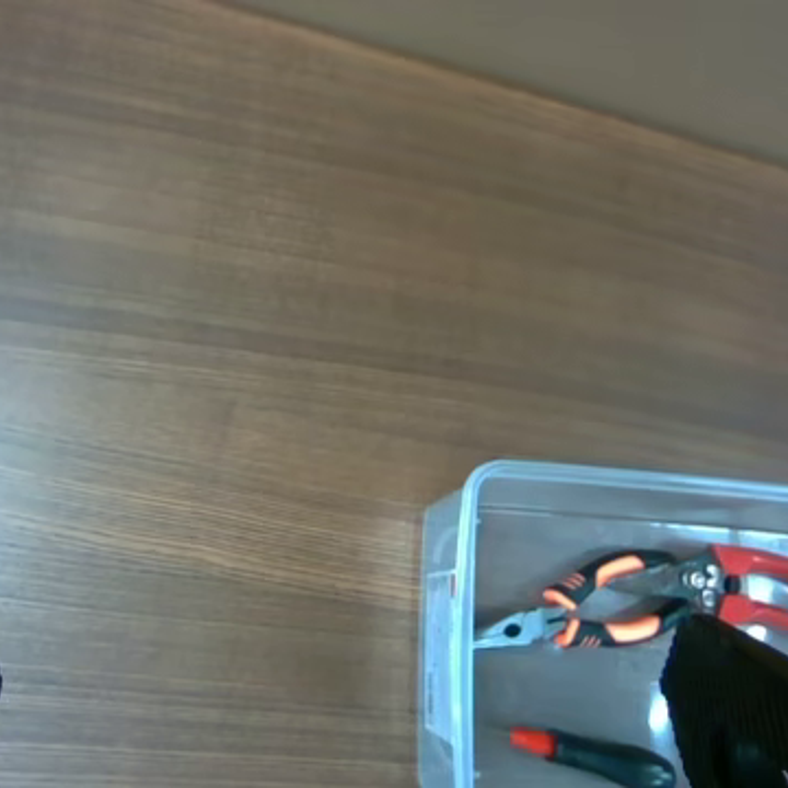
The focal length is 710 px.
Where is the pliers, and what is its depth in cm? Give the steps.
Pixel: (697, 581)
Endpoints: (654, 551), (655, 636)
Size in pixels = √((655 - 654)² + (636 - 551)²) = 85 px
True size ≈ 5.1 cm
Depth = focal length · true size / size in pixels = 710 · 5.1 / 85 = 42.6 cm
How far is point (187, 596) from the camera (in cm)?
39.4
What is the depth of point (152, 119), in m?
0.465
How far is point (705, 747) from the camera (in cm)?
8.6
